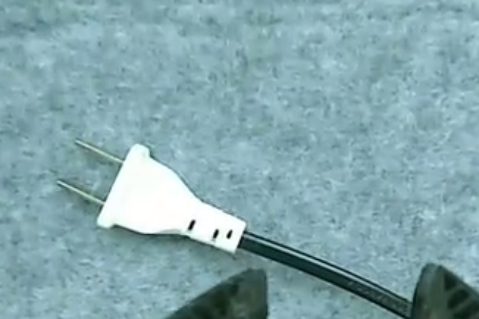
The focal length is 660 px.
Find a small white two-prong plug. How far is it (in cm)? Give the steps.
Position in the image: (150, 202)
Endpoints: (145, 234), (159, 162)
Size in the image = sqrt((159 - 145)^2 + (234 - 162)^2) = 73 px
Physical size: about 2.0 cm
Depth = focal length * physical size / size in the image = 660 * 2.0 / 73 = 18.1 cm
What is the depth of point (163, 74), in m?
0.188
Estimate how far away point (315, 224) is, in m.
0.202
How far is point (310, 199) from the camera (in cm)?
20.0
